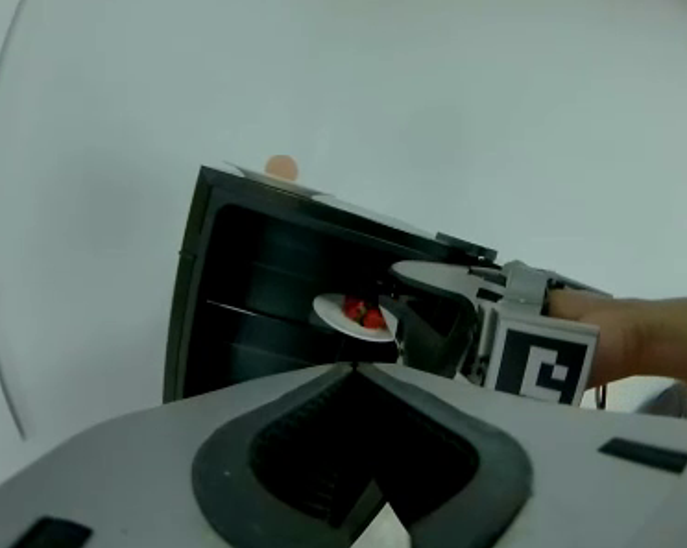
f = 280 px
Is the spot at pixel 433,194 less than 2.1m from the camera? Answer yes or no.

yes

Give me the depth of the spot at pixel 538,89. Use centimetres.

73

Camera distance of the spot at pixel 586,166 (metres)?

0.74

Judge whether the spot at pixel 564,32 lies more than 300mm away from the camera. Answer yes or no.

yes

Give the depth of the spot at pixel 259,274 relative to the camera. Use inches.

24

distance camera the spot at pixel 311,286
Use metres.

0.62

